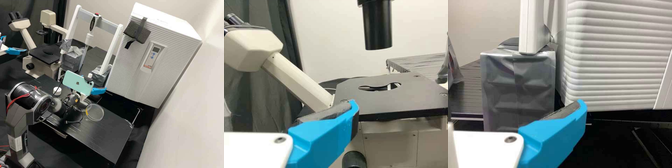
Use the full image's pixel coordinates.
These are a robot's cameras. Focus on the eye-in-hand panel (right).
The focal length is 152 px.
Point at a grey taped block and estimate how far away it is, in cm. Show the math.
Pixel: (518, 91)
Opposite edges: (481, 86), (554, 83)
Apparent size = √((554 − 481)² + (86 − 83)²) = 73 px
Actual size ≈ 9.9 cm
Distance from the camera = focal length × actual size / apparent size = 152 × 9.9 / 73 = 20.6 cm
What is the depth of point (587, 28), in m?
0.17
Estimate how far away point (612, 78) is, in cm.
19.1
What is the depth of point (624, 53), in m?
0.18
